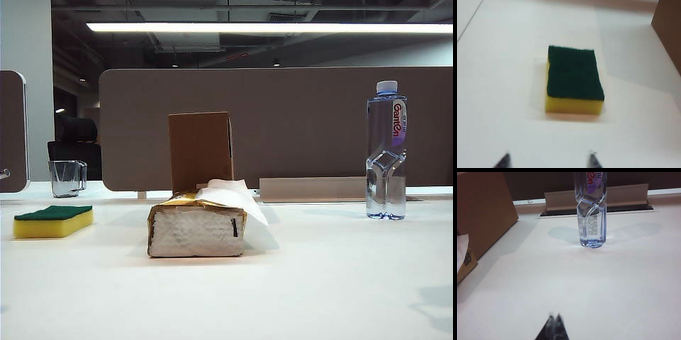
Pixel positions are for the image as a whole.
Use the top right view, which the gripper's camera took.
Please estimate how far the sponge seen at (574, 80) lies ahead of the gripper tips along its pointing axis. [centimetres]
Looks like 20 cm.
